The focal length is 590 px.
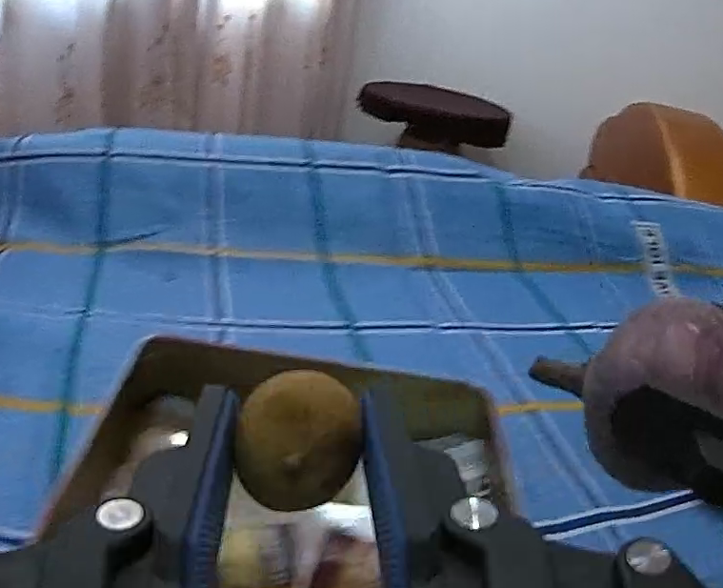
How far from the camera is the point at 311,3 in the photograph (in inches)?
79.94

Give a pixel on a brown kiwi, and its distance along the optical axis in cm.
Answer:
[298, 452], 10.6 cm

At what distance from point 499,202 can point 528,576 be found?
0.422 meters

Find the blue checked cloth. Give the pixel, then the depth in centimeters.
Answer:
(315, 226), 42.2 centimeters

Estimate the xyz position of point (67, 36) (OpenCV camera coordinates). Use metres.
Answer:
(-0.615, -0.543, 1.030)

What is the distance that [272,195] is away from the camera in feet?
1.378

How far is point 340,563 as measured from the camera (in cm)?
17.1

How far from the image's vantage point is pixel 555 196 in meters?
0.481

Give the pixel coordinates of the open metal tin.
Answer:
[306,364]

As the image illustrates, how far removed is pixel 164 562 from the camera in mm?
72

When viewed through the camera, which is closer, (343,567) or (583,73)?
(343,567)

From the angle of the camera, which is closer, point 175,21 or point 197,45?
point 175,21

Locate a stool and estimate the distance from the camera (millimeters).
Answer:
[434, 107], 2074 millimeters

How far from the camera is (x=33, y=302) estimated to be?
0.306 metres

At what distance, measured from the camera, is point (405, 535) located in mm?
78

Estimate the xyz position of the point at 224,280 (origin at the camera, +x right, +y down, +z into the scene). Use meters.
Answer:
(-0.088, -0.008, 0.369)

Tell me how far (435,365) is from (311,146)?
0.719 feet

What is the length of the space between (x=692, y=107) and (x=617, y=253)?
227.7 centimetres

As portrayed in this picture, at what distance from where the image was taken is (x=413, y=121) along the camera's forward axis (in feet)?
6.809

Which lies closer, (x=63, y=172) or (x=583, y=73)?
(x=63, y=172)

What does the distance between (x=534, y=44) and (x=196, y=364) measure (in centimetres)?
250.8
